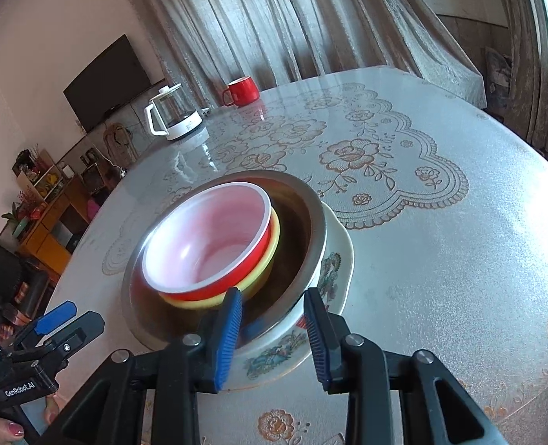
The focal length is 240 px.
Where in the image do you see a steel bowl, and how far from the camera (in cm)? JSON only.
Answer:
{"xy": [309, 231], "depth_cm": 15.5}

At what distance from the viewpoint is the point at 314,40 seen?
1.390 meters

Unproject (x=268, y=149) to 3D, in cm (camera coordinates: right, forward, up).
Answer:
(-0.9, 41.8, 13.1)

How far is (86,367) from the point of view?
197 mm

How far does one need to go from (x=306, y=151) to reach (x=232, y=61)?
1671 mm

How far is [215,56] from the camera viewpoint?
1.500 metres

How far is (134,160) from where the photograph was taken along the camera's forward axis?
2.095 m

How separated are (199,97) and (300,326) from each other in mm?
2060

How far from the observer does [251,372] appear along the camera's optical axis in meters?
0.126

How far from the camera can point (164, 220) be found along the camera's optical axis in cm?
21.0

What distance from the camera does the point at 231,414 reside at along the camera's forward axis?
137 millimetres

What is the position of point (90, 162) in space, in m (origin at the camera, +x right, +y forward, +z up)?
(-2.096, 2.115, 0.709)

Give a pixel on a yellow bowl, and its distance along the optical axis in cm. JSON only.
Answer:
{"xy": [274, 238], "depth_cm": 16.4}

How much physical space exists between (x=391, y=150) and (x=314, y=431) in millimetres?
335

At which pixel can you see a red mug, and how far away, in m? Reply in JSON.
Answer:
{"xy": [242, 91], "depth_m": 0.683}

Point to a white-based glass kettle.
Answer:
(173, 117)

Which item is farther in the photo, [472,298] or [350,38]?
[350,38]

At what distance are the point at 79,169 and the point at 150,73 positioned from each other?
5.085 feet

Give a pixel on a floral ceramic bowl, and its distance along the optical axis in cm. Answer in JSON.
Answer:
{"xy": [336, 266], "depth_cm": 16.1}

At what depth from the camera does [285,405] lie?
0.134 metres

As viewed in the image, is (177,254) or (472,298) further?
(177,254)

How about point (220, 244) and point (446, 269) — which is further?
point (220, 244)

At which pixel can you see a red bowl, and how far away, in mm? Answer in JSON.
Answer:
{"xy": [207, 246], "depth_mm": 218}
